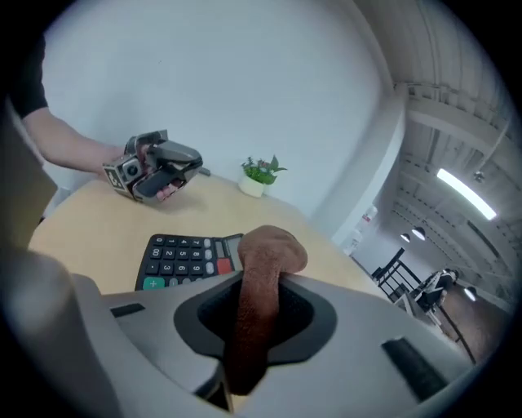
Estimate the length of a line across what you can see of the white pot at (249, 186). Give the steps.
Physical size ~ 12.5 cm
Opposite edges: (240, 182), (263, 193)
Size in the image = sqrt((263 - 240)**2 + (193 - 182)**2) = 25 px
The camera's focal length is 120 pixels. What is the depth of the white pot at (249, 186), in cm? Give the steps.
Distance from the camera = focal length * physical size / size in the image = 120 * 12.5 / 25 = 60.0 cm
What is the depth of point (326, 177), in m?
1.011
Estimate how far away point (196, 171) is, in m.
0.191
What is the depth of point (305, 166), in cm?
84.7
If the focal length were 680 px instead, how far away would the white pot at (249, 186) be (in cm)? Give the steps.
Distance from the camera = focal length * physical size / size in the image = 680 * 12.5 / 25 = 340.0 cm
